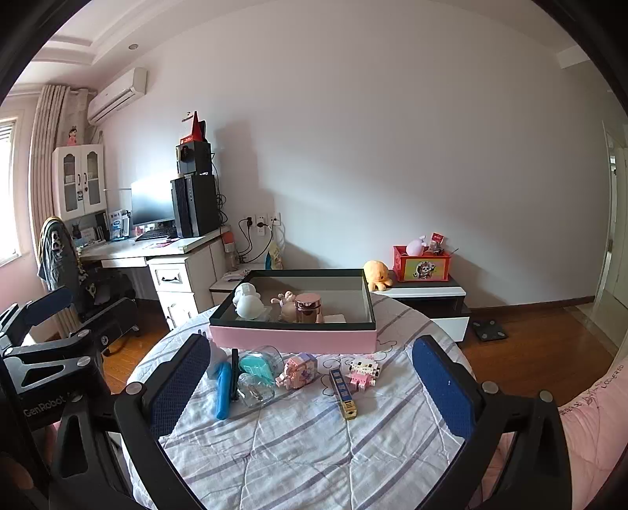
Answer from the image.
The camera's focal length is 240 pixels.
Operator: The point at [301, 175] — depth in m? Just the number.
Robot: 1.40
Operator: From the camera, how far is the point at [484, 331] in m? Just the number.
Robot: 1.31
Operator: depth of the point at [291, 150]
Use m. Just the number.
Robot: 1.36
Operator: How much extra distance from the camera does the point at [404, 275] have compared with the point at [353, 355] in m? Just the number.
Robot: 0.94
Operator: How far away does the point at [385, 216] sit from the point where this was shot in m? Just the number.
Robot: 1.41
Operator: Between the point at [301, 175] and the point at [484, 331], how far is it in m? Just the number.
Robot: 1.61
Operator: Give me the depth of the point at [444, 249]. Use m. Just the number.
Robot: 1.41
